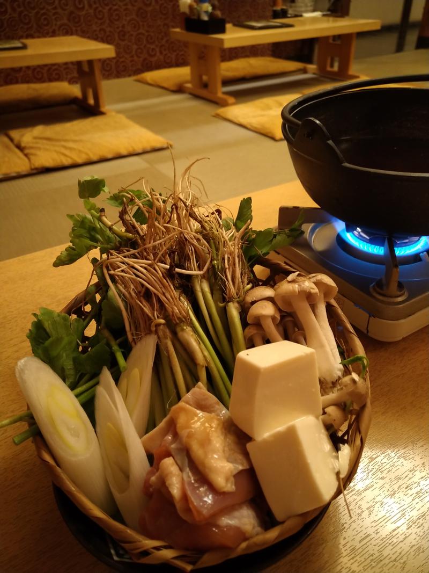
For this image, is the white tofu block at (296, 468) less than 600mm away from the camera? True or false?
True
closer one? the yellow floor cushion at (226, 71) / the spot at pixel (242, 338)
The spot at pixel (242, 338) sits closer.
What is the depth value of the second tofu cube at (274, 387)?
The camera is 349mm from the second tofu cube at (274, 387).
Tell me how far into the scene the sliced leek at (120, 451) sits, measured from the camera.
The sliced leek at (120, 451) sits about 385mm away.
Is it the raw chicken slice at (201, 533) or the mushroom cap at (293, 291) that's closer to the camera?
It's the raw chicken slice.
